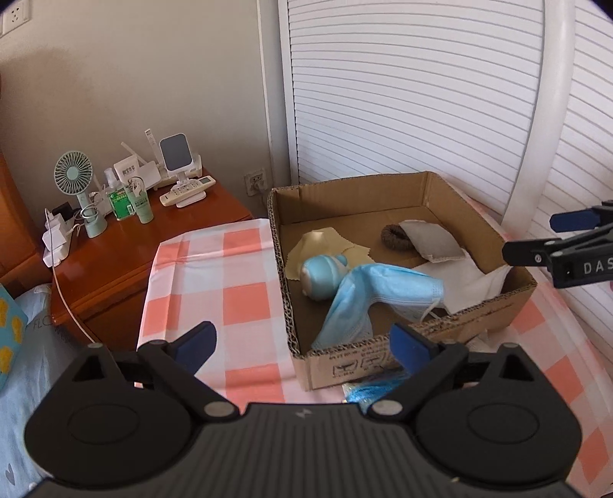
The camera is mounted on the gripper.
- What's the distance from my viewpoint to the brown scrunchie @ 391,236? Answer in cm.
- About 35 cm from the camera.
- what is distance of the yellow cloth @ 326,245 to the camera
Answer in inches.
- It's roughly 13 in from the lens.
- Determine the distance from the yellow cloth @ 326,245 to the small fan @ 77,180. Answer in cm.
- Around 57 cm.
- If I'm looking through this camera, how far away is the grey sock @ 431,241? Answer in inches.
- The depth is 13 in.
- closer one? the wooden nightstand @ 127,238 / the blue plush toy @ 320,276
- Going with the blue plush toy.
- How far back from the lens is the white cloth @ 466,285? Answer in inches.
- 11 in.
